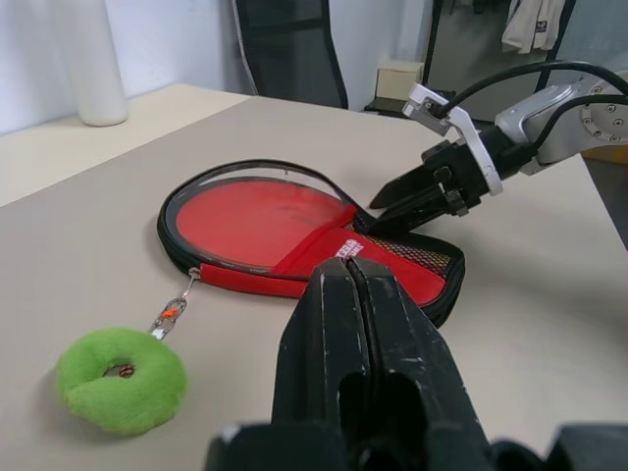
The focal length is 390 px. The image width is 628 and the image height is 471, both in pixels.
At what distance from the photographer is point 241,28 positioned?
0.945 meters

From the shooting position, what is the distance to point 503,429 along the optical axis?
21.7cm

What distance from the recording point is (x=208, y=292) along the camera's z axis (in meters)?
0.300

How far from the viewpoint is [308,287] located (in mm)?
79

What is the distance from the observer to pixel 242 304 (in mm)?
291

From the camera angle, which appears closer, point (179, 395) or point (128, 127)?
point (179, 395)

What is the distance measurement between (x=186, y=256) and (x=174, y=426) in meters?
0.145

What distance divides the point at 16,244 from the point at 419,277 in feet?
1.152

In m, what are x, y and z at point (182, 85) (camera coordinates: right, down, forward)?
(-0.293, -0.336, 0.859)

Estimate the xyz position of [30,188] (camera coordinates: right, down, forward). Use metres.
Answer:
(-0.320, -0.054, 0.434)

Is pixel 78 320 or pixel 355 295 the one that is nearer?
pixel 355 295

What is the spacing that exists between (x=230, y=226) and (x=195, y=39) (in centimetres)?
68.7

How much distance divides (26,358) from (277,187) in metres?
0.266

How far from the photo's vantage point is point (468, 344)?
0.867 feet

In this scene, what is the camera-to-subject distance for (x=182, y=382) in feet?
0.717

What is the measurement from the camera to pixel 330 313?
2.71 inches

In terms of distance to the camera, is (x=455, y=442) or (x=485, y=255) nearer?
(x=455, y=442)

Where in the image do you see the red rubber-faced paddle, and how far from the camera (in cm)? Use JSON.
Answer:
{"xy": [256, 218], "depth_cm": 37.5}
